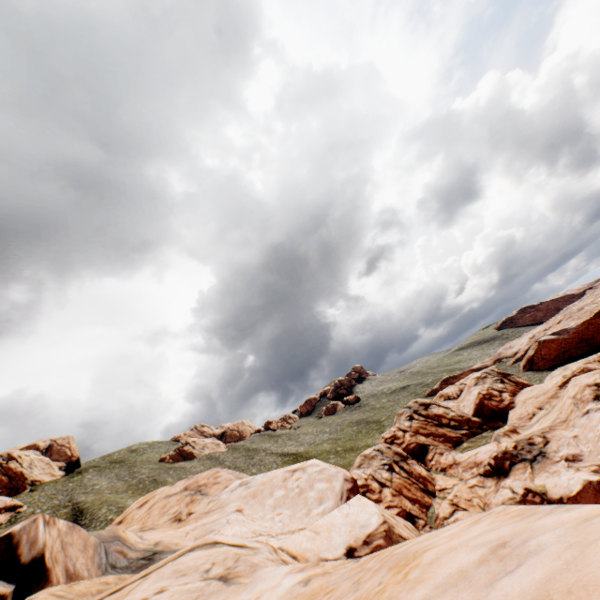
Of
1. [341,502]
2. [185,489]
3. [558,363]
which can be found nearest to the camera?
[341,502]

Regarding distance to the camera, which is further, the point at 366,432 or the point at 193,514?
the point at 366,432

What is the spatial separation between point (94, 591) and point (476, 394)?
187 ft

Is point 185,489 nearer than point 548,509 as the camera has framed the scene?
No

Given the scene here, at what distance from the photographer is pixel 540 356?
6144 centimetres

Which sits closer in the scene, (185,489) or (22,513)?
(185,489)

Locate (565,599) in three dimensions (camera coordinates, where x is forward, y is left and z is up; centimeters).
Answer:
(150, -133, -150)

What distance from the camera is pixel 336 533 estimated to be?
35.9 ft

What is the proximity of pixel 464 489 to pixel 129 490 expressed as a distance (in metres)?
66.7

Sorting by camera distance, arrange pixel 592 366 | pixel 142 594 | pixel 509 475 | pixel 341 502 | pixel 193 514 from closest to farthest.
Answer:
1. pixel 142 594
2. pixel 341 502
3. pixel 193 514
4. pixel 509 475
5. pixel 592 366

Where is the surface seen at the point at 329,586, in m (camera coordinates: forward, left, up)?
(4.63, -0.46, -4.42)

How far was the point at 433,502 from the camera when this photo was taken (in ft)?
115

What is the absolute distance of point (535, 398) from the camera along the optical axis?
149 ft

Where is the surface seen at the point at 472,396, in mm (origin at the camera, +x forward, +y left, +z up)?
(52719, -30231, -16886)

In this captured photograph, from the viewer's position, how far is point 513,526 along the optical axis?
2.77m

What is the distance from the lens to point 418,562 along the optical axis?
3207mm

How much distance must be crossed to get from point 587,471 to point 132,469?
91.5 metres

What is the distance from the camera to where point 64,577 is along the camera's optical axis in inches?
365

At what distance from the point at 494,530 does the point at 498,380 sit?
6258 cm

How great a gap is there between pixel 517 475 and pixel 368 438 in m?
34.9

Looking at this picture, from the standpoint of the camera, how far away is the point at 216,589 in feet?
18.6

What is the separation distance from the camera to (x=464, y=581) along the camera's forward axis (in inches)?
89.5

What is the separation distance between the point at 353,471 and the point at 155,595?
3886 cm
